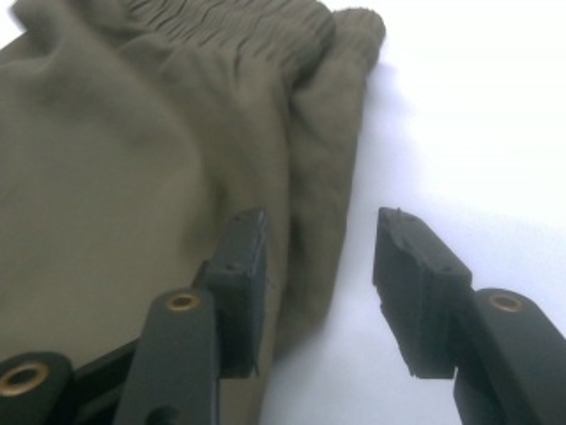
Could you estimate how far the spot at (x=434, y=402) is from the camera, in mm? 157 mm
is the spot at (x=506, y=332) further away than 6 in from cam no
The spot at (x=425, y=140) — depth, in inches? 8.0 in
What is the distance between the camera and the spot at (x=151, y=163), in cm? 19.6 cm
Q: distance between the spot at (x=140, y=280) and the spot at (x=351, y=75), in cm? 14.6 cm
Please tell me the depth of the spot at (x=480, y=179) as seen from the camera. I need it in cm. 19.2 cm
